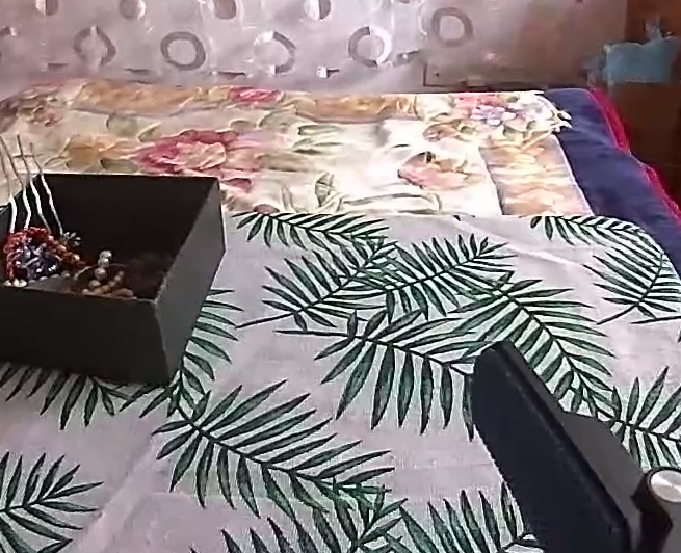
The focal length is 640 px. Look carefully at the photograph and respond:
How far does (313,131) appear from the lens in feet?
4.337

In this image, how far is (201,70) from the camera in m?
2.130

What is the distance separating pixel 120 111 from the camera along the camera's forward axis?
4.490 ft

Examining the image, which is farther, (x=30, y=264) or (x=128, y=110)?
(x=128, y=110)

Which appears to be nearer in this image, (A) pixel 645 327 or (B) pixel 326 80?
(A) pixel 645 327

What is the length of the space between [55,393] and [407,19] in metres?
2.002

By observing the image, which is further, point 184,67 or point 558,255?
point 184,67

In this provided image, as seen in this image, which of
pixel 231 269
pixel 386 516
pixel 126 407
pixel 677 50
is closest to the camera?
pixel 386 516

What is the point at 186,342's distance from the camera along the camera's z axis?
32.9 cm

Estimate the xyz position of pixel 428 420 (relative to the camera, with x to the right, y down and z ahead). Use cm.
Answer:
(4.2, 6.7, 29.0)

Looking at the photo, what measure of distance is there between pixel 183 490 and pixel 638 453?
20.1 cm

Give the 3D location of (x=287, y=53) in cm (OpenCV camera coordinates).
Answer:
(-17.0, -76.2, 210.2)

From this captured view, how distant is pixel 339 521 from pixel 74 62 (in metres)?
2.260

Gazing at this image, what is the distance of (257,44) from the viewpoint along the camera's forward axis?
6.830ft

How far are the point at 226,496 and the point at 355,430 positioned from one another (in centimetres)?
6.5

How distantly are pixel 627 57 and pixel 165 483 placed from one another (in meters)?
1.805

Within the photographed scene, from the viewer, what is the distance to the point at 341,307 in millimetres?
360

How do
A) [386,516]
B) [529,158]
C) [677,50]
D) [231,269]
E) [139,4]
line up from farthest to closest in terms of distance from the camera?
1. [139,4]
2. [677,50]
3. [529,158]
4. [231,269]
5. [386,516]

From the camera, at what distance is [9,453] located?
0.853 ft

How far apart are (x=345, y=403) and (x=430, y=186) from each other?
84.8cm

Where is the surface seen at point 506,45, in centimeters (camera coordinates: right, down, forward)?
(59.7, -76.2, 205.3)

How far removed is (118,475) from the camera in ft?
0.844

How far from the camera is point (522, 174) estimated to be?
1.143 m
